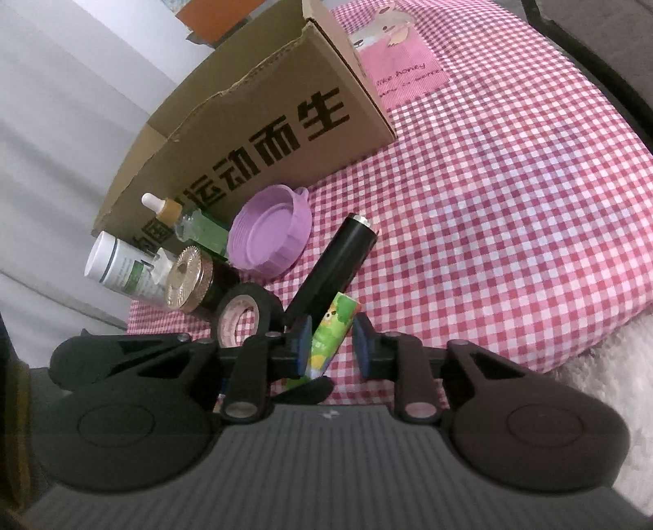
range the black tape roll @ x=245, y=312 to the black cylinder @ x=332, y=269 - 8.9 centimetres.
the black cylinder @ x=332, y=269 z distance from camera - 17.2 centimetres.
the white tube @ x=118, y=271 z-depth - 24.0 centimetres.
lens-to-black tape roll @ x=245, y=312 distance - 22.0 centimetres.
far object the open cardboard box @ x=265, y=122 vs the spot at x=98, y=372 - The open cardboard box @ x=265, y=122.
distance from the green glue stick @ x=329, y=331 to the purple lid @ x=269, y=232 - 11.7 centimetres.
farther object (the green glue stick @ x=329, y=331 | the pink card @ x=400, y=69) - The pink card.
straight-line distance the pink card @ x=400, y=69 to the open cardboard box @ x=265, y=122 - 15.6 centimetres.
